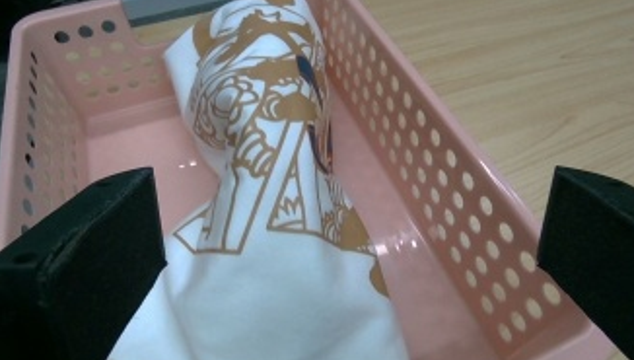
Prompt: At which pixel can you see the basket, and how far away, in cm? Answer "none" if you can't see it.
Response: x=448, y=203, 22 centimeters

